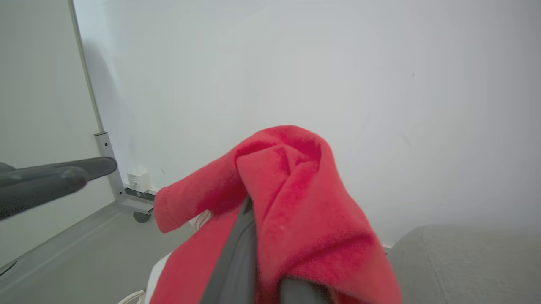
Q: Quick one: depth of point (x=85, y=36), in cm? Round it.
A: approx. 79 centimetres
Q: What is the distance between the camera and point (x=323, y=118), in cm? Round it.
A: approx. 60 centimetres
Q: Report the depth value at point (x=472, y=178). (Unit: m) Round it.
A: approx. 0.51 metres
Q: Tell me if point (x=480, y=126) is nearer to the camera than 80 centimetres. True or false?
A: true
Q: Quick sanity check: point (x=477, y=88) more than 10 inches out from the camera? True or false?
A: true
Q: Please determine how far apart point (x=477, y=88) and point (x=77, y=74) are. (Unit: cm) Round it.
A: approx. 117 centimetres
